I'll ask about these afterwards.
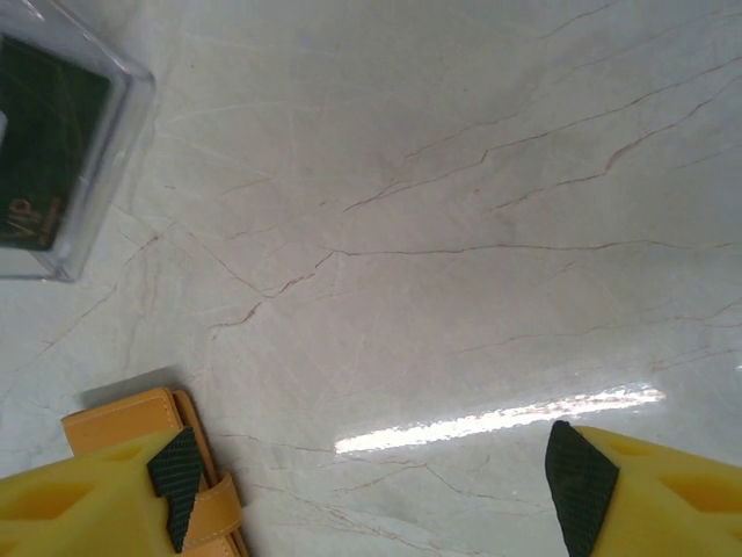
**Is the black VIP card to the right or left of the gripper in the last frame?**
left

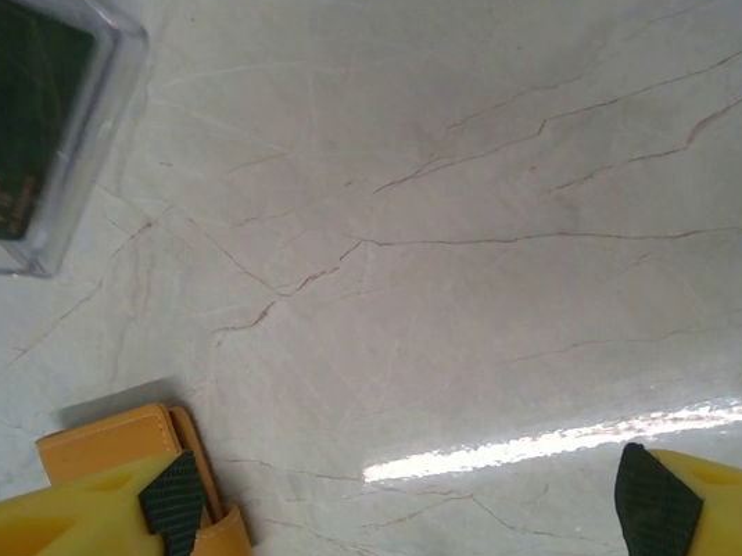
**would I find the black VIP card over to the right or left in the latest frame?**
left

